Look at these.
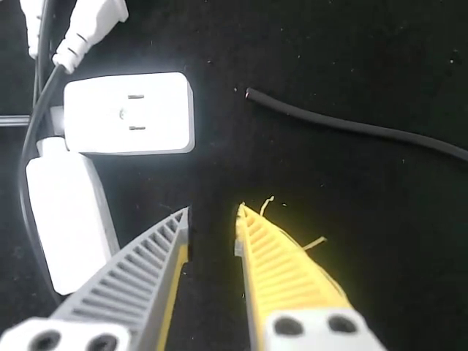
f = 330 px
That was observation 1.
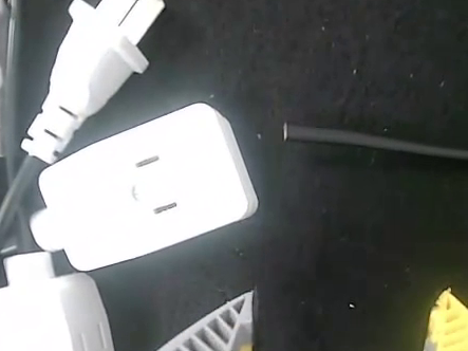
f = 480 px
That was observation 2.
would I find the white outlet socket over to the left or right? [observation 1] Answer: left
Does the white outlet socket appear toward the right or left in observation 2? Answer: left
